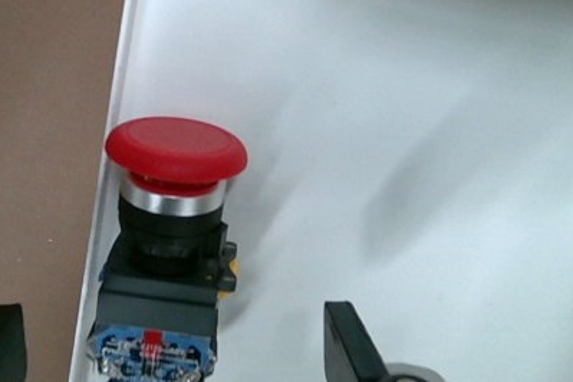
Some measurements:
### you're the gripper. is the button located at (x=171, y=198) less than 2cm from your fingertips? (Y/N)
N.

